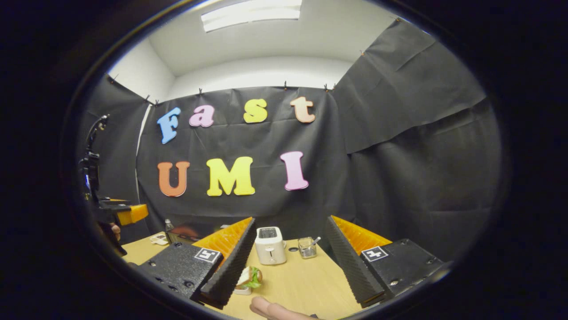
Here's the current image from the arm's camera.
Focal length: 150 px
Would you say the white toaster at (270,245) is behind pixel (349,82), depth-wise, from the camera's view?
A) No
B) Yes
A
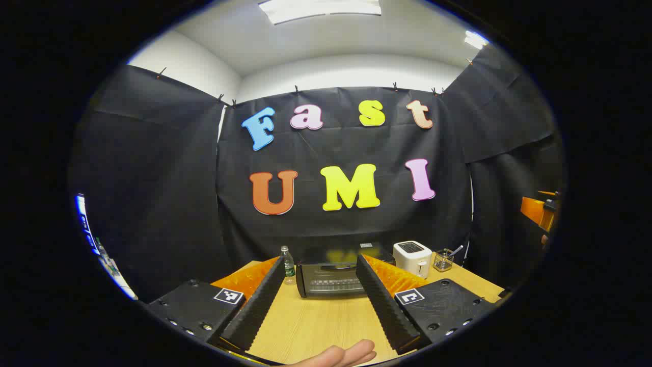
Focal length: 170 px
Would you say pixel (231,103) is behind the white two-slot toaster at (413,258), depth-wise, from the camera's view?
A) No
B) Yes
B
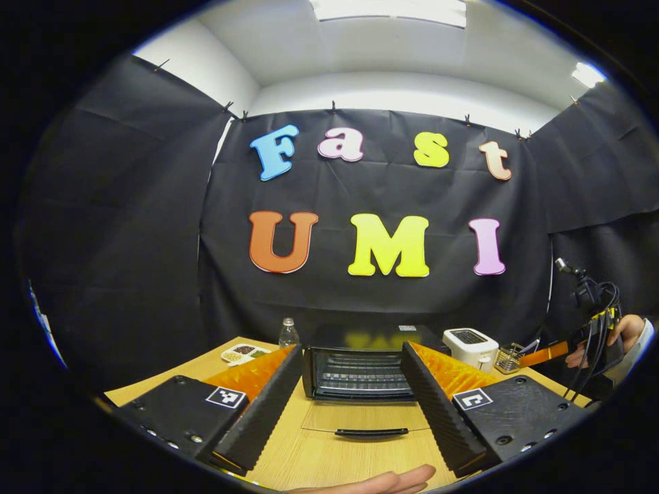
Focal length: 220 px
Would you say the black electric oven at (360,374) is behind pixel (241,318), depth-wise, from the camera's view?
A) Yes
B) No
B
